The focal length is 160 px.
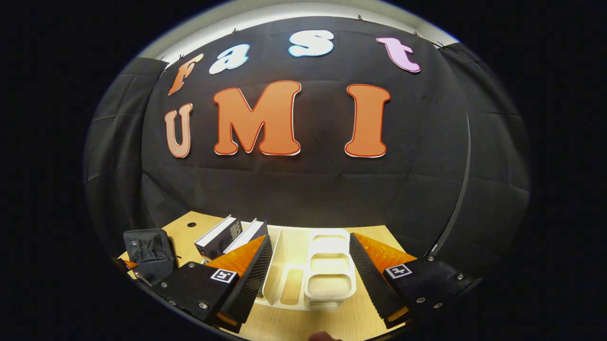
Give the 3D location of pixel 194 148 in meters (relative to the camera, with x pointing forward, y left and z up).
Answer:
(0.582, 0.527, 0.147)

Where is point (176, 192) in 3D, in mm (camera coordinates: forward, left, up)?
(705, 811, -124)

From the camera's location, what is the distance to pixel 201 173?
0.63 m

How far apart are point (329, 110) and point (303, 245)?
50.5 centimetres

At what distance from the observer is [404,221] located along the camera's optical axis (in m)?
0.62

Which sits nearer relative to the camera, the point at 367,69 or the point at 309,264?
the point at 309,264

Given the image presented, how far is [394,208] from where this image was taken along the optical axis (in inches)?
23.75

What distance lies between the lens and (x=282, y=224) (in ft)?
2.25

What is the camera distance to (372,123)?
477 millimetres

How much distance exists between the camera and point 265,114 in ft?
1.64

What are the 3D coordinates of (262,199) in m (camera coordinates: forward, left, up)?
(0.643, 0.179, -0.124)

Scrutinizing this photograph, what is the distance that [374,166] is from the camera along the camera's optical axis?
541 mm

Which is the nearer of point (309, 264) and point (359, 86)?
point (309, 264)

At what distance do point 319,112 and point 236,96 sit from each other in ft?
1.11

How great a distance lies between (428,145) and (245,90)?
0.81 m

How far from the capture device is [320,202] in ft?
2.04

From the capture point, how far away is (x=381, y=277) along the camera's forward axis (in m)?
0.07

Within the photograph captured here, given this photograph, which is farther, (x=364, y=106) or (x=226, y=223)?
(x=364, y=106)

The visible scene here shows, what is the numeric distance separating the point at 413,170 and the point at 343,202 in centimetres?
35.5

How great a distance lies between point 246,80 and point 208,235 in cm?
61.6

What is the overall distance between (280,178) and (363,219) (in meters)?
0.43
